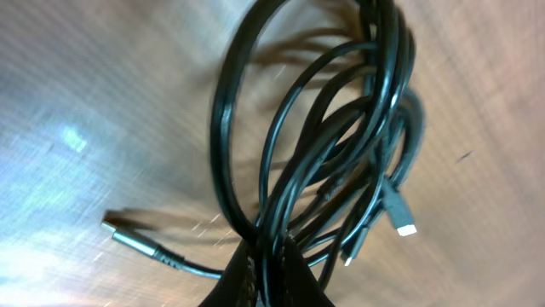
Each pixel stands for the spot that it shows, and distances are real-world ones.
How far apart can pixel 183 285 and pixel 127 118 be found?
0.118 m

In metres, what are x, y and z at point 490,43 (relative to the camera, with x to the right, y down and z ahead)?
(0.131, -0.066, 0.165)

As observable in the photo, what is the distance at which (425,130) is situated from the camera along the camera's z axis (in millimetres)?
184

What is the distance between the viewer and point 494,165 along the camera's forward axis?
243 mm

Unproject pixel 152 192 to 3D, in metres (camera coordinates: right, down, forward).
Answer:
(-0.059, 0.019, 0.135)

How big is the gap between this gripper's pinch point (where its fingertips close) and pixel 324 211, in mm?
53

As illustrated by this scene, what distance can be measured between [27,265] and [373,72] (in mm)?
184

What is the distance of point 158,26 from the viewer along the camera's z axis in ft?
0.333

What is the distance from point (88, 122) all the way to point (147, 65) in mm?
33

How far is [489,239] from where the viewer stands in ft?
1.072

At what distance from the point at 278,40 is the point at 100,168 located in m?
0.096

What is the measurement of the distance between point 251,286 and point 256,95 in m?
0.084

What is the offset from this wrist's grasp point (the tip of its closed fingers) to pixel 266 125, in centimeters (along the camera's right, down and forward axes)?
(-0.2, -4.8, 4.4)

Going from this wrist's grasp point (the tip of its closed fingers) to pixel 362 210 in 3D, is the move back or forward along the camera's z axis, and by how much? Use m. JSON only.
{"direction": "forward", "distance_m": 0.049}

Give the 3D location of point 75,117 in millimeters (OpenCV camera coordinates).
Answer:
(-77, -14, 107)

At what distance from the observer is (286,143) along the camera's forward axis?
0.484 ft

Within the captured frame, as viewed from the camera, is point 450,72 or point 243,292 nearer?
point 243,292

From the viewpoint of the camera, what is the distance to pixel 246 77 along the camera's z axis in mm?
123

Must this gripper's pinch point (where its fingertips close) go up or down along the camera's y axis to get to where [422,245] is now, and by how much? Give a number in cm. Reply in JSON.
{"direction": "down", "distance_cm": 5.6}

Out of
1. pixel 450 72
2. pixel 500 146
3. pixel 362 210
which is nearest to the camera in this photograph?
pixel 362 210

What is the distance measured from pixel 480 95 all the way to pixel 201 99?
0.186 metres

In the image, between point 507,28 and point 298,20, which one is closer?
point 298,20

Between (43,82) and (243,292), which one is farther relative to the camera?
(43,82)

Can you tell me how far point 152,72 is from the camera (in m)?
0.109

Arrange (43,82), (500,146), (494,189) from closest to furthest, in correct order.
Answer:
(43,82), (500,146), (494,189)

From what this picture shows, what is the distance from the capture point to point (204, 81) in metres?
0.117

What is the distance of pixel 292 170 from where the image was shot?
0.085 metres
